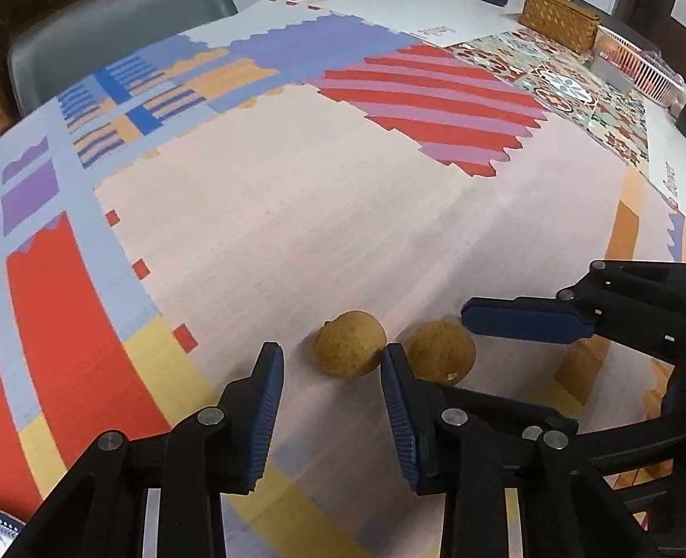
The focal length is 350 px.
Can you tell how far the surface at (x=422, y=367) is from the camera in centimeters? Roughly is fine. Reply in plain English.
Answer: Close to 12 cm.
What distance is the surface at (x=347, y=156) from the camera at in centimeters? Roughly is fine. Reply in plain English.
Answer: 21 cm or so.
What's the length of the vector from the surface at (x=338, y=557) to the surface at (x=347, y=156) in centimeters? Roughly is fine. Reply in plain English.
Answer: Best guess: 21 cm.
